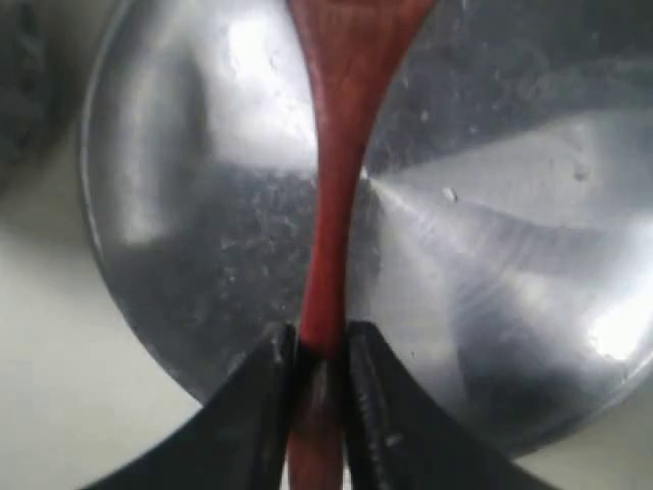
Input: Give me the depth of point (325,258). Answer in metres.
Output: 0.102
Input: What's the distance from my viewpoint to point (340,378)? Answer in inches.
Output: 4.1
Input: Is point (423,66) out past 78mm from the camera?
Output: Yep.
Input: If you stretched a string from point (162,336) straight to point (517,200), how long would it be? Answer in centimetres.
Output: 13.3
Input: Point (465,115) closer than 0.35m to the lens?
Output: Yep.
